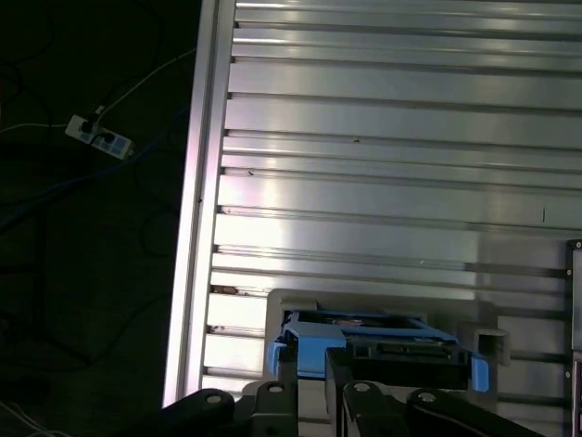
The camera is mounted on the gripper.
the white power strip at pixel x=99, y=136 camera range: 124.6 centimeters
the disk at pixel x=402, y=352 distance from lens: 20.3 centimeters
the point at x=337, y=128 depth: 37.7 centimeters
